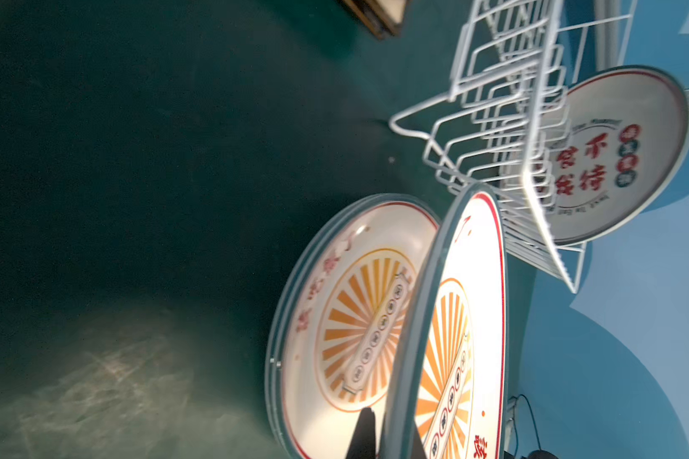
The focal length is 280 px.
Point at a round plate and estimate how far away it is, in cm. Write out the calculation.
Pixel: (619, 161)
Edge pixels: (595, 237), (644, 67)
Apparent span = sqrt((644 - 595)**2 + (237 - 67)**2) = 177 px
Physical span ~ 16.6 cm
Depth = focal length * physical span / apparent span = 280 * 16.6 / 177 = 26.3 cm
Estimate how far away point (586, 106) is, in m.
0.330
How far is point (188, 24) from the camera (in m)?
0.117
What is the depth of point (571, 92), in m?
0.339
